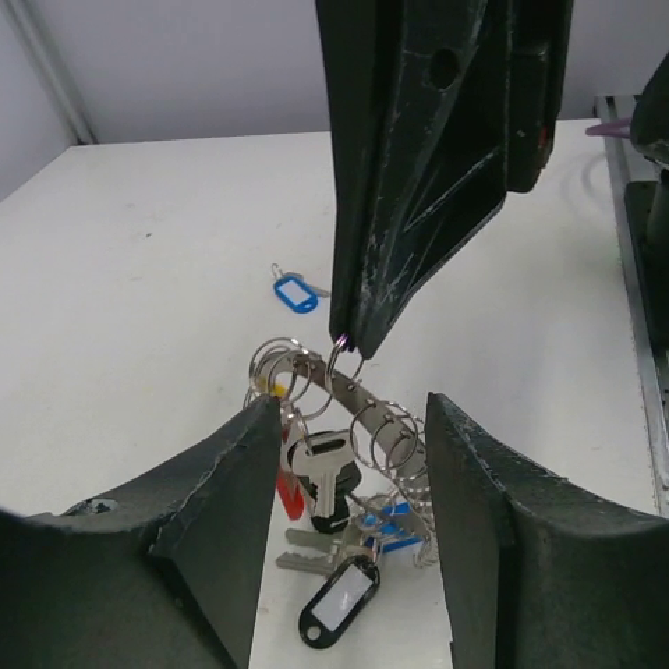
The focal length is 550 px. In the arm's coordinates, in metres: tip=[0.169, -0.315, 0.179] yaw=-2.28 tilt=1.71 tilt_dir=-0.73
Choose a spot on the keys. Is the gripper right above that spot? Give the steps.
Keys: at (319, 481)
Spot straight below the gripper: (412, 629)
Gap right in the picture ≈ -0.021 m
Gap up in the picture ≈ 0.011 m
Picture right, in the arm's axes = (cos(yaw), sin(yaw)) = (cos(-2.28), sin(-2.28)) = (-0.651, -0.759)
Picture up, in the arm's axes = (-sin(yaw), cos(yaw)) = (0.759, -0.651)
Move = gap right × picture right + gap up × picture up = -0.021 × (-0.651, -0.759) + 0.011 × (0.759, -0.651) = (0.022, 0.009) m
Goal = tip + move = (0.169, -0.315) + (0.022, 0.009) = (0.191, -0.306) m
Length of the move = √(0.022² + 0.009²) = 0.024 m
Lined up (within 0.02 m)? 0.024 ≥ 0.02, so no
